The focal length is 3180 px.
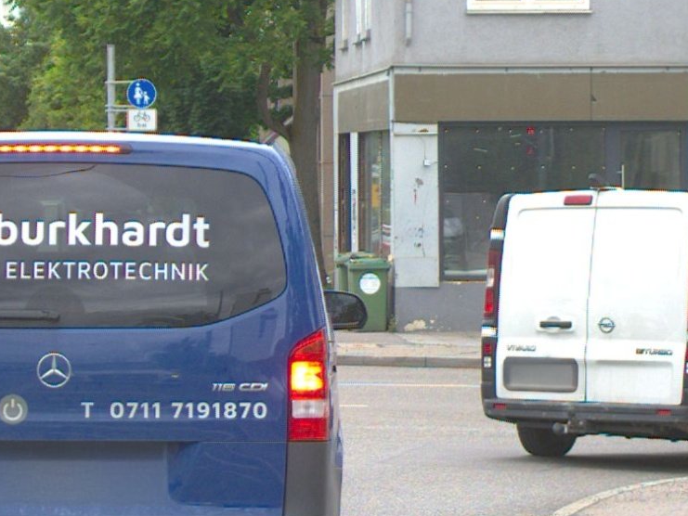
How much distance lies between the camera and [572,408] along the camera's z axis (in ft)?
72.5

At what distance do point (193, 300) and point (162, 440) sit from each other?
0.46 meters

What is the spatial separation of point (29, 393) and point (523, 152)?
3424cm

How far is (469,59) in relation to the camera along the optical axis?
143 feet

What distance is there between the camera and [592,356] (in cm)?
2212

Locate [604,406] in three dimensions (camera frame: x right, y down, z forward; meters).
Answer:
(1.79, 1.02, 22.02)

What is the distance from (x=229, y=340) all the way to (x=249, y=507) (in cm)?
52

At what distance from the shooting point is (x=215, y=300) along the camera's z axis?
1007 cm

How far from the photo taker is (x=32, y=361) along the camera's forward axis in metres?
9.92

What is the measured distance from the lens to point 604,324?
22.1m

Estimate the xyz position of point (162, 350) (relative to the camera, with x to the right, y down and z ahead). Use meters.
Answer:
(-0.56, 0.29, 9.89)

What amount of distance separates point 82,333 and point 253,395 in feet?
1.86

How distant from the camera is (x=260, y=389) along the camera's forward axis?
32.6ft

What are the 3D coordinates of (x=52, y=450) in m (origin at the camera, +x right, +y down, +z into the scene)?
(-0.91, 0.60, 9.91)

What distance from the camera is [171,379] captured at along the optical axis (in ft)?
32.7

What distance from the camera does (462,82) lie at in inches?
1720

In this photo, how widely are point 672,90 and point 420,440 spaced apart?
1950 centimetres

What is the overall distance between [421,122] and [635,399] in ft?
71.8
